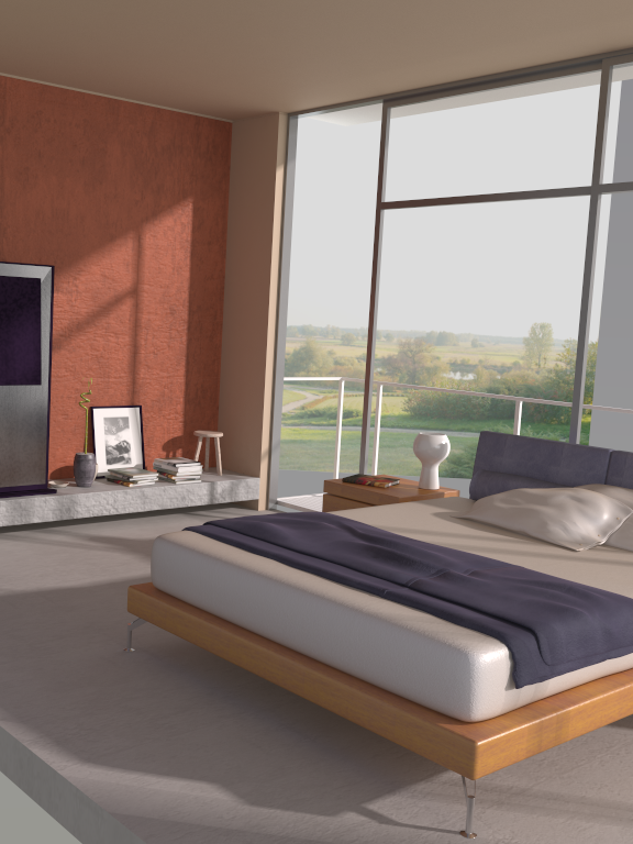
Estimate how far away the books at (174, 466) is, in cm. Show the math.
Endpoints: (152, 466), (202, 468)
Actual size ≈ 38.7 cm
Size in pixels = √((202 - 152)² + (468 - 466)²) = 50 px
Focal length ≈ 970 px
Depth = focal length × actual size / size in pixels = 970 × 38.7 / 50 = 750.8 cm
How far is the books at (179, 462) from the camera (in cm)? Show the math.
Endpoints: (152, 464), (200, 462)
Actual size ≈ 37.5 cm
Size in pixels = √((200 - 152)² + (464 - 462)²) = 48 px
Depth = focal length × actual size / size in pixels = 970 × 37.5 / 48 = 757.8 cm
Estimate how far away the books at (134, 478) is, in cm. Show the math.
Endpoints: (105, 476), (157, 480)
Actual size ≈ 39.2 cm
Size in pixels = √((157 - 105)² + (480 - 476)²) = 52 px
Depth = focal length × actual size / size in pixels = 970 × 39.2 / 52 = 731.2 cm
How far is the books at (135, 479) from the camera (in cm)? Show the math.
Endpoints: (106, 477), (157, 478)
Actual size ≈ 39.0 cm
Size in pixels = √((157 - 106)² + (478 - 477)²) = 51 px
Depth = focal length × actual size / size in pixels = 970 × 39.0 / 51 = 741.8 cm
